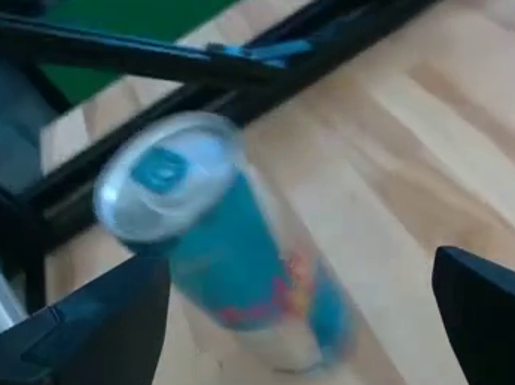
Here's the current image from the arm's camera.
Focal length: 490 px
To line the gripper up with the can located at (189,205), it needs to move 3 cm to the left.
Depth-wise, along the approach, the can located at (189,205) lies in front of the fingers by 4 cm.
